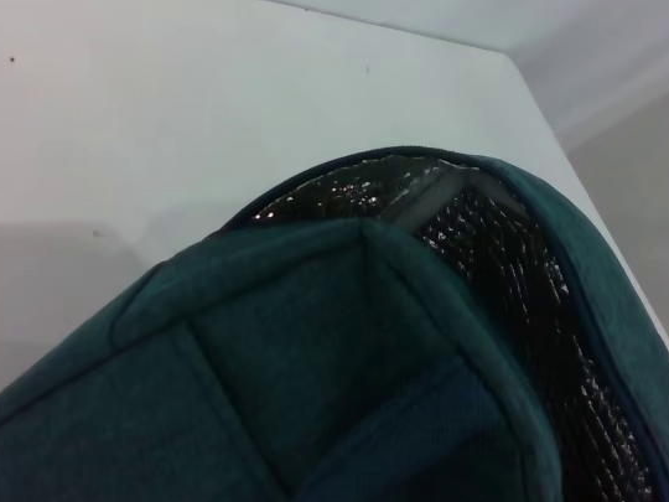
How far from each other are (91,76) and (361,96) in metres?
0.23

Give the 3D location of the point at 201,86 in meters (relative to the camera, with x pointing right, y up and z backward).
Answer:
(-0.075, 0.093, -0.423)

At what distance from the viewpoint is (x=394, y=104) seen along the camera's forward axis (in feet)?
1.92

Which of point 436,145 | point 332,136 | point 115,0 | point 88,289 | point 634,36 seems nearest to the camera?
point 88,289

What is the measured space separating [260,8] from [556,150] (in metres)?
0.43

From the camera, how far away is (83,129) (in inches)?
13.60

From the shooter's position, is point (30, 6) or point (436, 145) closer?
point (30, 6)

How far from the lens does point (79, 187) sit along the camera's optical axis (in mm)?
329

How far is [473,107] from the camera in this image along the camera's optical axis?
2.293 feet

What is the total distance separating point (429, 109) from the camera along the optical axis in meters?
0.63

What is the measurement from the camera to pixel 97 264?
0.32m

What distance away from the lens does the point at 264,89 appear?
46.6cm

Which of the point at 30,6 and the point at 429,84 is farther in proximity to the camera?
the point at 429,84

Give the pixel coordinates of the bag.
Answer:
(317, 362)

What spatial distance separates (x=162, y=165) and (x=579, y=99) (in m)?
0.92

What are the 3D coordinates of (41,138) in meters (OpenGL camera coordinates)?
(-0.126, 0.049, -0.326)

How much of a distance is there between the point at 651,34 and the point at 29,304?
91.1 centimetres

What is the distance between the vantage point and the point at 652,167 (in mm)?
1426
